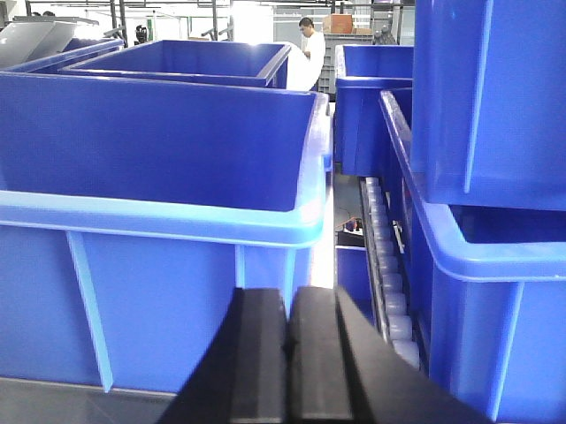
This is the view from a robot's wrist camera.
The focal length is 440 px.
[request] Point to a roller track, then give the depth in centimetres.
[reply] (385,275), 51.7 cm
[request] how far away is the spot at (450,240) from the spot at (423,155)
[reply] roughly 8.0 cm
[request] Locate a blue box with one point.
[reply] (160,291)
